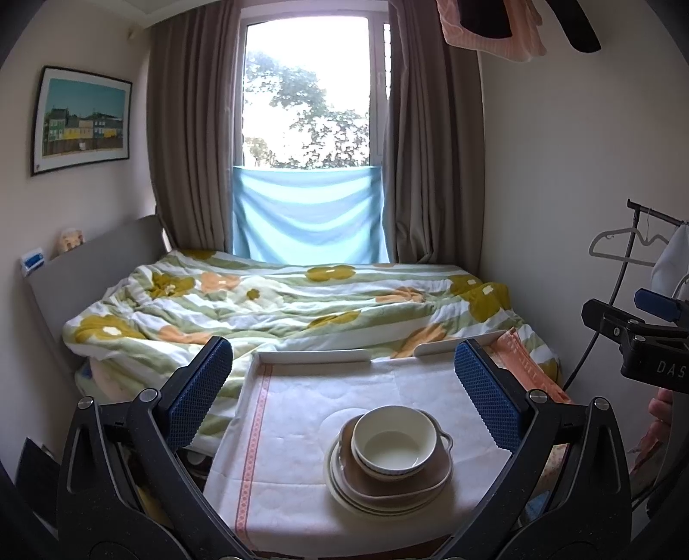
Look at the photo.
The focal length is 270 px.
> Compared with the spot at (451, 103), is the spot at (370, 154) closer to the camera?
nope
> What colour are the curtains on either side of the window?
The curtains are greyish brown.
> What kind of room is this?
A bedroom
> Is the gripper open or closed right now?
Open
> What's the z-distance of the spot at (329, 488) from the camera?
0.9 ft
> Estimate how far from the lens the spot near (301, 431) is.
1.3 ft
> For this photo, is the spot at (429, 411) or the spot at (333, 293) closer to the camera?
the spot at (429, 411)
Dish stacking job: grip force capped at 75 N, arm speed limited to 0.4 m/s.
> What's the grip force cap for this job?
75 N
